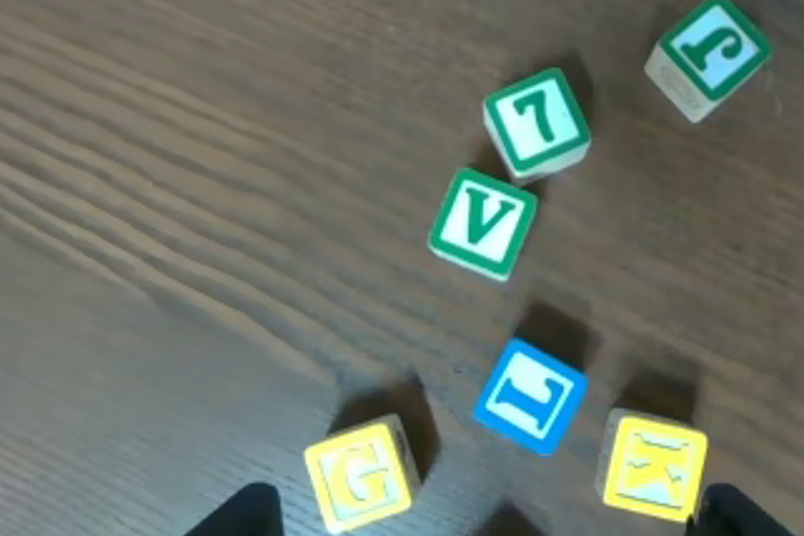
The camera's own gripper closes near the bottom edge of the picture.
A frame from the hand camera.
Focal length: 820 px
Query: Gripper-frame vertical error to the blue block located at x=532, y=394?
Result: down 9.3 cm
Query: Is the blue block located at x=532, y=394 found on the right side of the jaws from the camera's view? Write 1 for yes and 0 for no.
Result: 1
